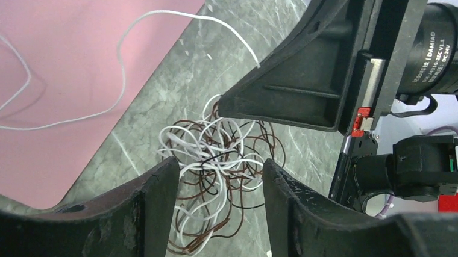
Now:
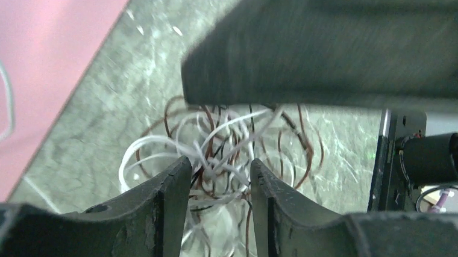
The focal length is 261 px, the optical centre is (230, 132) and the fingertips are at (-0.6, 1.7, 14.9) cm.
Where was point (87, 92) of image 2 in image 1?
[152, 87]
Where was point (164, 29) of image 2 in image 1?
[201, 54]
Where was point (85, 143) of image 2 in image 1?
[147, 118]
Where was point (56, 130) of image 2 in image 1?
[132, 107]
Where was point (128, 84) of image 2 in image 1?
[176, 86]
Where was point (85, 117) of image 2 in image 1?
[149, 102]
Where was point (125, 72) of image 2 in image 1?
[175, 78]
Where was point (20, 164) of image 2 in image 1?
[111, 124]
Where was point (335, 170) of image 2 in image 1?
[305, 169]
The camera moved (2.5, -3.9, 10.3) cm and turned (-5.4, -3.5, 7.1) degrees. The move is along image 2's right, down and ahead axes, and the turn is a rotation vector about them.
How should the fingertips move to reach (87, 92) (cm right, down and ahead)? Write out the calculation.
Match in image 1: (152, 87)
Lens distortion: small
Without the rotation = (152, 87) rotated by (5.4, 3.5, -7.1) degrees = (161, 71)
Shift in x = 161 - 87 = 74 px
Pixels from centre = 161 - 230 = -69 px
Depth = (focal length * move right - pixels from centre * move ahead) / shift = (261 * 2.5 - (-69) * 10.3) / 74 = (652.5 - (-710.7)) / 74 = 1363.2 / 74 = 18.4 cm
Right of the camera = (x - centre x) * depth / focal length = (87 - 230) * 18.4 / 261 = -10.1 cm
Down from the camera = (y - centre y) * depth / focal length = (92 - 132) * 18.4 / 261 = -2.8 cm
From the fingertips = (right, down, depth) - fingertips = (-10.1, -2.8, 18.4) - (-0.6, 1.7, 14.9) = (-9.5, -4.5, 3.5) cm
Would closing now pinch that exact spot? no
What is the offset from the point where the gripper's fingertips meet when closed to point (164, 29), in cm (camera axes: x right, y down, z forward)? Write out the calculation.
Match in image 1: (201, 54)
Lens distortion: small
Without the rotation = (201, 54) rotated by (5.4, 3.5, -7.1) degrees = (205, 30)
Shift in x = 205 - 164 = 41 px
Pixels from centre = 205 - 230 = -25 px
Depth = (focal length * move right - pixels from centre * move ahead) / shift = (261 * 2.5 - (-25) * 10.3) / 41 = (652.5 - (-257.5)) / 41 = 910 / 41 = 22.2 cm
Right of the camera = (x - centre x) * depth / focal length = (164 - 230) * 22.2 / 261 = -5.6 cm
Down from the camera = (y - centre y) * depth / focal length = (29 - 132) * 22.2 / 261 = -8.8 cm
From the fingertips = (right, down, depth) - fingertips = (-5.6, -8.8, 22.2) - (-0.6, 1.7, 14.9) = (-5.0, -10.5, 7.3) cm
Would closing now pinch that exact spot? no
